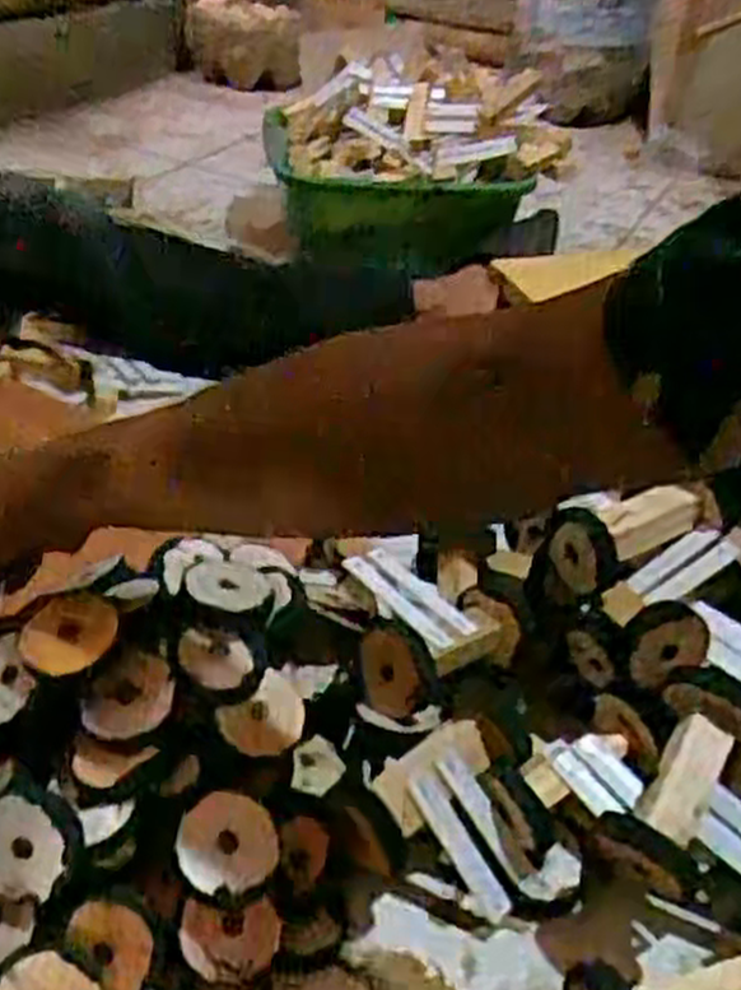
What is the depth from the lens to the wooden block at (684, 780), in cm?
51.0
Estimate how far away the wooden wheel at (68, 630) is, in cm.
50.7
